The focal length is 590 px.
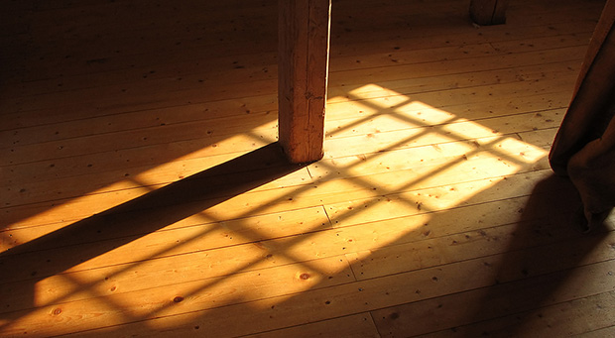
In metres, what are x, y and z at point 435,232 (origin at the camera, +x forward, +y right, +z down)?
(2.41, 0.53, 0.26)

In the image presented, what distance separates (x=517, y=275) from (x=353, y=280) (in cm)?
63

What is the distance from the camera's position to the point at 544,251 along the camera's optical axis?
92.7 inches

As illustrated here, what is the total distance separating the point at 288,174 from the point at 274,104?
59 centimetres

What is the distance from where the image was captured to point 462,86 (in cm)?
334

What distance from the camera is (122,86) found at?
128 inches

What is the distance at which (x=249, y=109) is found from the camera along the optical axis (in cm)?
310

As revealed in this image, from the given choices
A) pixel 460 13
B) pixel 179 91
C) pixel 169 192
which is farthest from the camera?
pixel 460 13

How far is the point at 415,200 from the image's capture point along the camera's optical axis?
256cm

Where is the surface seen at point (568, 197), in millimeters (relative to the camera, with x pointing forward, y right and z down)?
(2607, 1160, 128)

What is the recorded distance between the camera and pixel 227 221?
2428mm

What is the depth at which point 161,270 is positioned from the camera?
2.21m

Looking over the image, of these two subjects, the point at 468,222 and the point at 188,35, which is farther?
the point at 188,35

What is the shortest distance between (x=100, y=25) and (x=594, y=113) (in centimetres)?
297

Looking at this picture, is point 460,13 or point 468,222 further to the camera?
point 460,13

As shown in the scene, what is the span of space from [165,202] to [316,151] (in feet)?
2.38

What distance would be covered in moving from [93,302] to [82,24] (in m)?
2.35

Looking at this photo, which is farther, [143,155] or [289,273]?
[143,155]

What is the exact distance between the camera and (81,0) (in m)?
4.09

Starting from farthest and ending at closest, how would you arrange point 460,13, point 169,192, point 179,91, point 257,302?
point 460,13 → point 179,91 → point 169,192 → point 257,302

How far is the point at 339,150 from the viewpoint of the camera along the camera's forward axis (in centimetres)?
284

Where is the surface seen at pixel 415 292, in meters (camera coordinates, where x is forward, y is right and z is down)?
(2.16, 0.40, 0.46)

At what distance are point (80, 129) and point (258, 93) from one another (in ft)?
3.06
